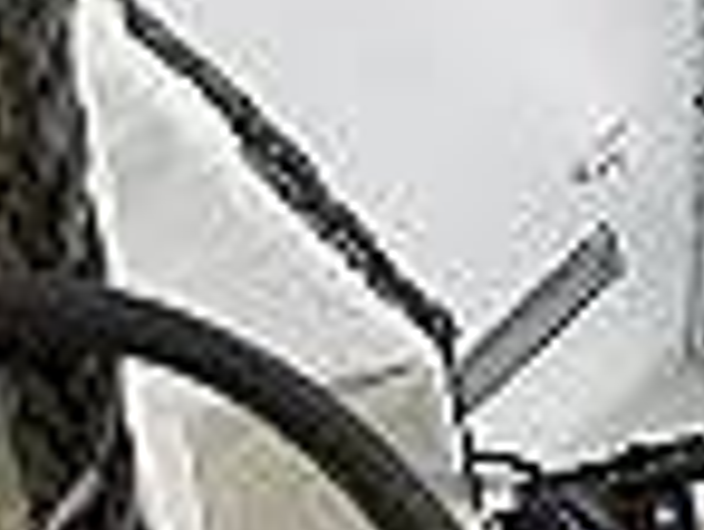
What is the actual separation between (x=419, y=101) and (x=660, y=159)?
899mm

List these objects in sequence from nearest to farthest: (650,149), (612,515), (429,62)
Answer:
(612,515) → (429,62) → (650,149)

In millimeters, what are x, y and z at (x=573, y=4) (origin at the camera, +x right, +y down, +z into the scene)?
(262, -307, 1077)

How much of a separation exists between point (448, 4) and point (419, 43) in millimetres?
46

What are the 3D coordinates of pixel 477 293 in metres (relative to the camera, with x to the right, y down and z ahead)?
(0.226, 0.055, 1.583)

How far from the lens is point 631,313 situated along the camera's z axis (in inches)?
103.74

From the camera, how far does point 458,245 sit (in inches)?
53.83

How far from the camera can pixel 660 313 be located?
2951 millimetres

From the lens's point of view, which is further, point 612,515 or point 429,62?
point 429,62

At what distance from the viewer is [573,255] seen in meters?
1.817

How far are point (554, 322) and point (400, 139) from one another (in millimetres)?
1219

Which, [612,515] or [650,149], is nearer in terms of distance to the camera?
[612,515]

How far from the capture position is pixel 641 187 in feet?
5.840

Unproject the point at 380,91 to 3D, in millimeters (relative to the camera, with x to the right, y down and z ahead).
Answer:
(30, -181, 939)

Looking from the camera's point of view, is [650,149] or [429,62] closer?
[429,62]

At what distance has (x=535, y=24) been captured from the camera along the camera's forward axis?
104.7 cm

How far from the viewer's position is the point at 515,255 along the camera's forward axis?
1.583 m

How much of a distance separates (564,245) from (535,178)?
1.235 feet

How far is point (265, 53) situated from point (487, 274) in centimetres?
85.4

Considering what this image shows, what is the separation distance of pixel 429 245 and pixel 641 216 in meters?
0.810

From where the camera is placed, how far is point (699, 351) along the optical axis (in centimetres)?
410.5

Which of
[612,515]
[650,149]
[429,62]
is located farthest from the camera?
[650,149]

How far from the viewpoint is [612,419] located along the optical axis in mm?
4098
